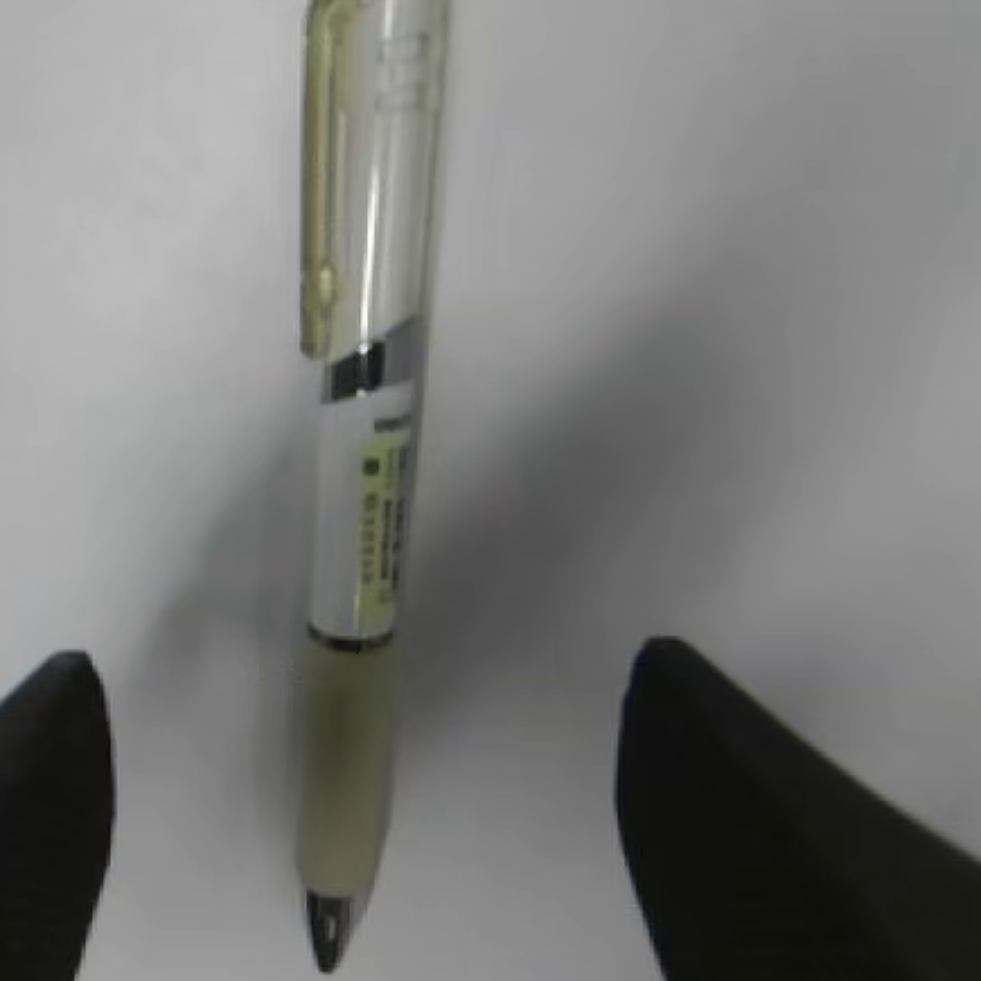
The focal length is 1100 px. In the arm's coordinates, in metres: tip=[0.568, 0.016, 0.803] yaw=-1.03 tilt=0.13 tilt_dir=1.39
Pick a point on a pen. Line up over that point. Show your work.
Pen: at (370, 50)
Where the gripper would land: (379, 655)
Offset right in the picture ≈ -0.002 m
Offset up in the picture ≈ 0.070 m
Picture right, in the arm's axes = (cos(yaw), sin(yaw)) = (cos(-1.03), sin(-1.03)) = (0.515, -0.857)
Picture up, in the arm's axes = (-sin(yaw), cos(yaw)) = (0.857, 0.515)
Move = offset right × picture right + offset up × picture up = -0.002 × (0.515, -0.857) + 0.070 × (0.857, 0.515) = (0.059, 0.038) m
Goal = tip + move = (0.568, 0.016) + (0.059, 0.038) = (0.627, 0.054) m
Distance to move = √(0.059² + 0.038²) = 0.070 m
Lined up before the move (within 0.02 m)? 0.070 ≥ 0.02, so no
